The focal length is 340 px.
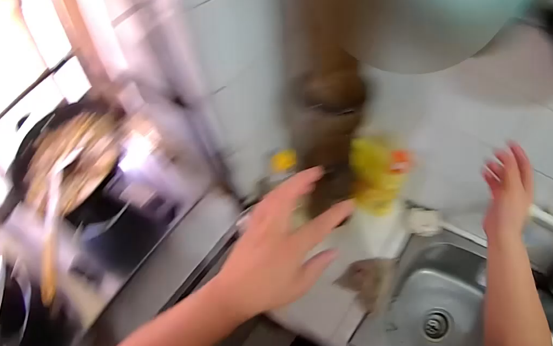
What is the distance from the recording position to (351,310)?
29.35 inches

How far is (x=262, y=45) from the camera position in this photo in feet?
1.753

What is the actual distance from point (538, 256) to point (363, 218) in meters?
0.482

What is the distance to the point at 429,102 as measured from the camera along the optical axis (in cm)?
54.6

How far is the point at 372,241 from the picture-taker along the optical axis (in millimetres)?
840

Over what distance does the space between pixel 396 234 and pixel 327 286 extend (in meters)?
0.234

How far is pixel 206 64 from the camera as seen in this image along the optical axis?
0.471 meters

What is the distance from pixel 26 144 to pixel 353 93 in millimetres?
786

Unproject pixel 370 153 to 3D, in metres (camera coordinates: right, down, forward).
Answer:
(0.201, -0.041, 0.695)

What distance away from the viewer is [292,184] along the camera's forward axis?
1.049 ft

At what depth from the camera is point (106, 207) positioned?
2.290ft

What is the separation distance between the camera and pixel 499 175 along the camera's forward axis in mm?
416

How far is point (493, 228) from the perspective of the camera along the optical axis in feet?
1.212

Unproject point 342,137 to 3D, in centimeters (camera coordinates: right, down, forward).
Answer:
(12.1, -6.6, 60.7)

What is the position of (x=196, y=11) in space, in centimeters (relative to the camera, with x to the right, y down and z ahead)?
(-11.4, -21.5, 40.8)
